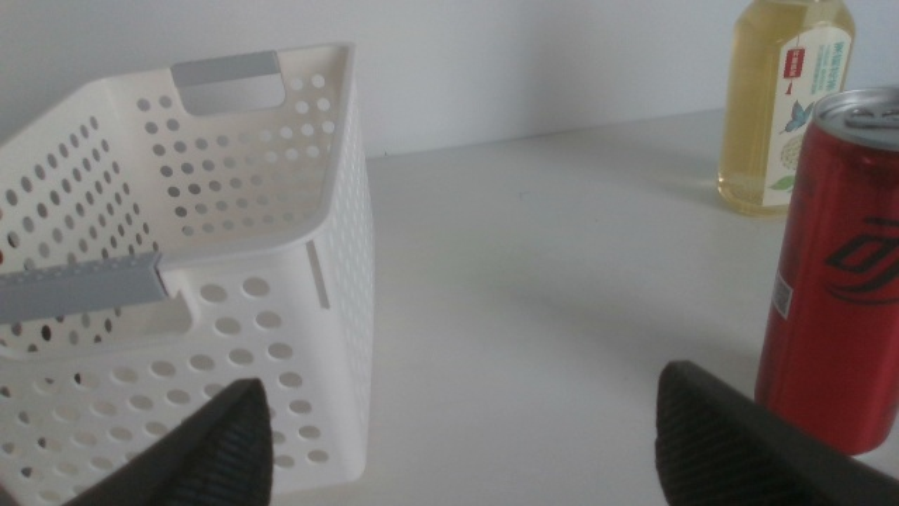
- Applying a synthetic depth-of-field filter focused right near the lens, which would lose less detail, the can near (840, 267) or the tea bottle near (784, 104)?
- the can
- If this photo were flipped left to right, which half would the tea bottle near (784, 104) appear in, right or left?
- left
